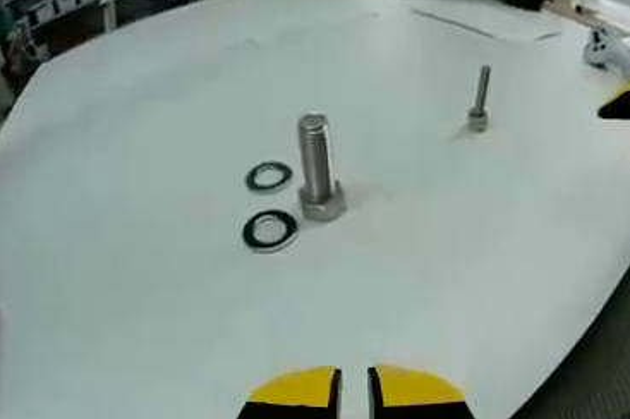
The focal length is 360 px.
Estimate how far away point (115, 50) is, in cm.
62.1
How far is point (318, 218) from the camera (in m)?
0.24
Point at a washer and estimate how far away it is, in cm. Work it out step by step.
Pixel: (256, 244)
Opposite edges: (242, 230), (296, 230)
Apparent span = 296 − 242 = 54 px
Physical span ≈ 3.7 cm
Distance = focal length × physical span / apparent span = 360 × 3.7 / 54 = 24.7 cm
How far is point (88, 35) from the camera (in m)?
3.32
